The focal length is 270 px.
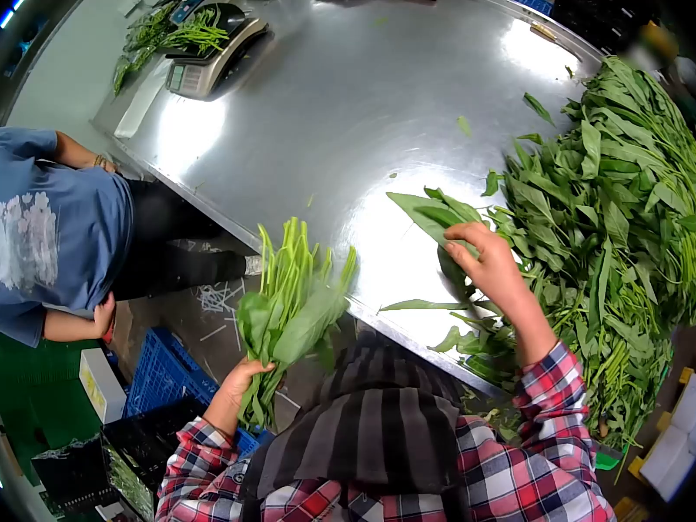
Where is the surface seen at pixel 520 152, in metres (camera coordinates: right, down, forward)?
(0.328, -0.203, 0.399)

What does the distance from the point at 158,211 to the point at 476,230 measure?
873 millimetres

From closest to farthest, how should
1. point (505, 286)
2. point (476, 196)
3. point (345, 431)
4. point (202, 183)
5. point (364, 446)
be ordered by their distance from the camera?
point (364, 446) → point (345, 431) → point (505, 286) → point (476, 196) → point (202, 183)

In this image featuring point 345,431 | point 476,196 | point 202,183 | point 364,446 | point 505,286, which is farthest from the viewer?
point 202,183

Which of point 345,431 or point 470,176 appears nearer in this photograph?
point 345,431

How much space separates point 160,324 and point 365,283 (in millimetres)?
1701

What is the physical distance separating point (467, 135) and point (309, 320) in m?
0.46

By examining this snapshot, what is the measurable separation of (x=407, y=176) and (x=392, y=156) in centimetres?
5.2

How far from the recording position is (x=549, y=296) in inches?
14.82

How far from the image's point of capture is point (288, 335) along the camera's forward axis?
361 mm

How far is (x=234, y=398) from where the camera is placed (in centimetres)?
35.8

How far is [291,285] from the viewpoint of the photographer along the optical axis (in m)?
0.37

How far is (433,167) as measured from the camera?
0.47m

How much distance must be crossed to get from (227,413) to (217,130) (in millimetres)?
662

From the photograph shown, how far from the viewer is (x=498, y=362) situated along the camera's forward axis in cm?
44.1

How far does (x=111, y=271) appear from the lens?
19.02 inches

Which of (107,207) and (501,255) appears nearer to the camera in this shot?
(501,255)

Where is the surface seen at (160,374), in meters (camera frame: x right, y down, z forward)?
(-1.204, 0.740, 1.308)

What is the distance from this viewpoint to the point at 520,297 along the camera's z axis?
10.43 inches

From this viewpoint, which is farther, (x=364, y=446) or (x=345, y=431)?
(x=345, y=431)

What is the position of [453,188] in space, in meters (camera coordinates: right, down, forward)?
(0.195, -0.133, 0.454)

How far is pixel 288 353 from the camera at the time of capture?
362 mm

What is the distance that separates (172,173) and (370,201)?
0.57m
